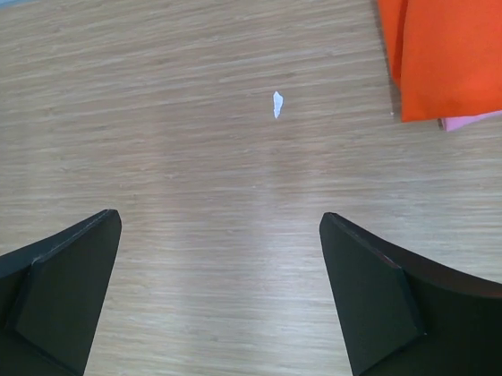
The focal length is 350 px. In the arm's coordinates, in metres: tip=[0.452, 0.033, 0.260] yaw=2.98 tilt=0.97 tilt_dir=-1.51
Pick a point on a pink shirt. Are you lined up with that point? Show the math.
Pink shirt: at (453, 123)
Where the gripper would land if lowered vertically: (290, 206)
Error right in the image ~ 0.154 m
Error up in the image ~ 0.079 m
Image right, in the arm's axes = (cos(yaw), sin(yaw)) = (cos(2.98), sin(2.98)) = (-0.987, 0.161)
Image up, in the arm's axes = (-sin(yaw), cos(yaw)) = (-0.161, -0.987)
Move = error right * image right + error up * image up = 0.154 * (-0.987, 0.161) + 0.079 * (-0.161, -0.987) = (-0.165, -0.053) m
New position = tip + move = (0.452, 0.033) + (-0.165, -0.053) = (0.287, -0.020) m
Length of the move = sqrt((-0.165)**2 + (-0.053)**2) = 0.173 m
Lined up (within 0.02 m)? 0.173 >= 0.02, so no
